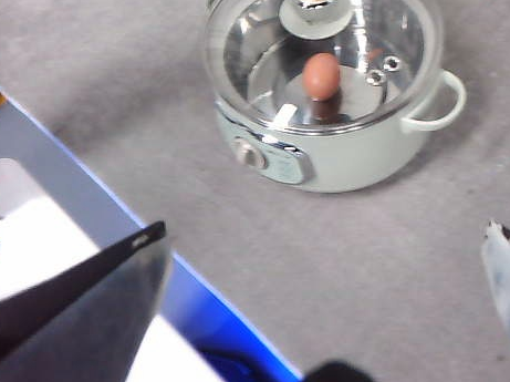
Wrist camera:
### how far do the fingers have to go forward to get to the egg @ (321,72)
15.8 inches.

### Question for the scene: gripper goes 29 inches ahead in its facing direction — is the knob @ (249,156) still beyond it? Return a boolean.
False

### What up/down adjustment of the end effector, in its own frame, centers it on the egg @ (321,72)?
2.1 inches down.

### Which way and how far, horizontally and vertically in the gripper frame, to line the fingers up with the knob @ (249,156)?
3.0 inches to the left, then 4.6 inches down.

